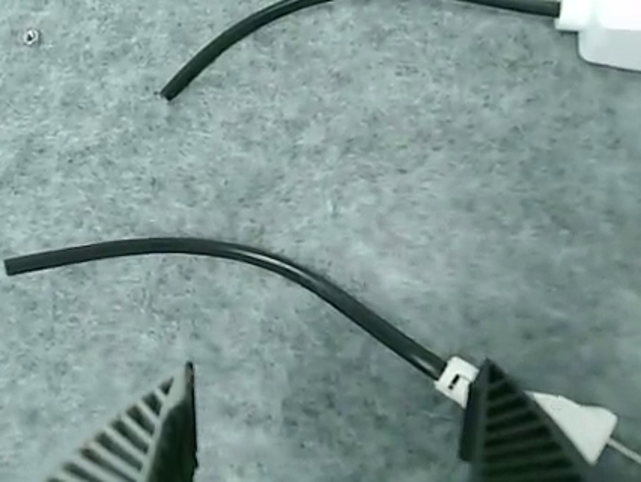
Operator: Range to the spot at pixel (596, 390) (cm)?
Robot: Around 16.4 cm
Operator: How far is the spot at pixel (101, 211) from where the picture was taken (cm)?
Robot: Around 17.0 cm
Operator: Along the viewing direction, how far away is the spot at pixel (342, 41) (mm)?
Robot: Around 186 mm
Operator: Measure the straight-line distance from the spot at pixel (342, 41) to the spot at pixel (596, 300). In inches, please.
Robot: Around 3.6 in
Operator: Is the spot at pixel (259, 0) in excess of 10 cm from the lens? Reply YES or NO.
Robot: YES
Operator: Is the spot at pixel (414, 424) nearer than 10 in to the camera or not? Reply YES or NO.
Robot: YES
